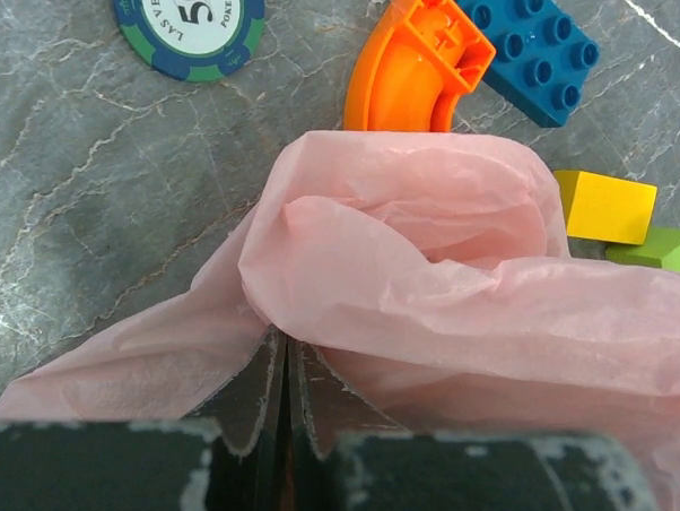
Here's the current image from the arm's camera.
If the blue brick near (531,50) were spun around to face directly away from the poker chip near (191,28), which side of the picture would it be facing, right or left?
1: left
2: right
2
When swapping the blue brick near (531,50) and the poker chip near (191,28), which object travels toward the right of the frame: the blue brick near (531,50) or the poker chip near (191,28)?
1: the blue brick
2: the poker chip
2
